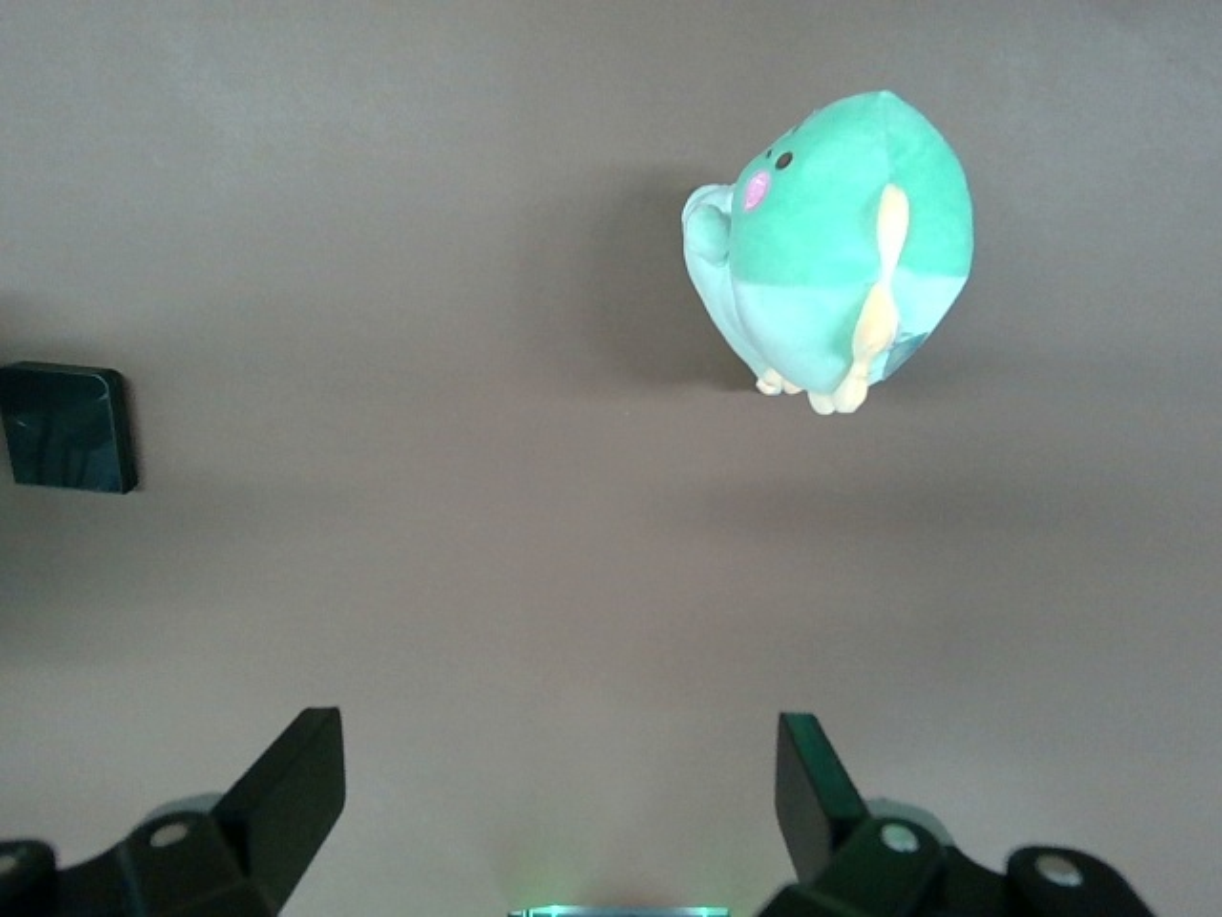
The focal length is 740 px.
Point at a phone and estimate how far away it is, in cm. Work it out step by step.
Position in the image: (67, 428)
Edge pixels: (69, 365), (69, 488)
Apparent span = 488 − 365 = 123 px
True span ≈ 8.4 cm
Distance = focal length × true span ÷ apparent span = 740 × 8.4 ÷ 123 = 50.5 cm
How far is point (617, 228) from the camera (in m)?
0.457
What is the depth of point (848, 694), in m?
0.573
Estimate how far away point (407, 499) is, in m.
0.516
